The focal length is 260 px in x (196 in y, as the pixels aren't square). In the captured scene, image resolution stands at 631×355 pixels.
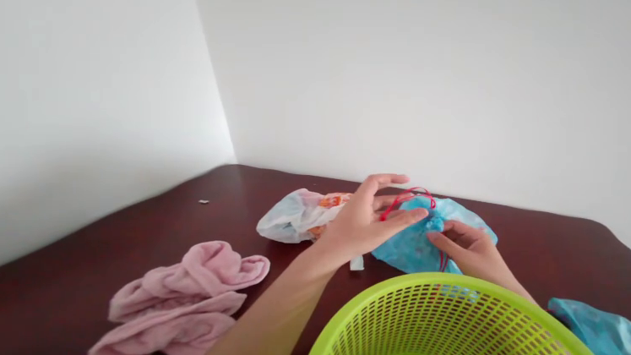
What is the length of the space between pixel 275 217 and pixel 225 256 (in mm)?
125

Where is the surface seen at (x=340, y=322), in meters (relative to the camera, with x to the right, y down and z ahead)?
(0.022, 0.177, 0.236)

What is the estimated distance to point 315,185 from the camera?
36.11 inches

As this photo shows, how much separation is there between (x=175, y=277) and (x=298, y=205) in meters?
0.248

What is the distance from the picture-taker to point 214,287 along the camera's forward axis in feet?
1.539

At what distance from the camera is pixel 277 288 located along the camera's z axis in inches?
12.31

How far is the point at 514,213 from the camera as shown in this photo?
2.423ft

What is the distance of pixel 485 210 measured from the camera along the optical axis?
0.781 metres

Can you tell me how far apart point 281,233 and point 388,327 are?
0.324 meters

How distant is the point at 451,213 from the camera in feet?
1.621

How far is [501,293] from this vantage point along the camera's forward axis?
24.0 centimetres

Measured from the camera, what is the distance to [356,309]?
24.9cm

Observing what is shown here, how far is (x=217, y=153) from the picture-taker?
40.22 inches

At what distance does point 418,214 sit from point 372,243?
0.245ft

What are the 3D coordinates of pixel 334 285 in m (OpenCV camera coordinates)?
(0.040, 0.298, 0.543)

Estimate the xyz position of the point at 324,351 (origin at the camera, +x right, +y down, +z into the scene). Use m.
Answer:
(0.007, 0.191, 0.215)
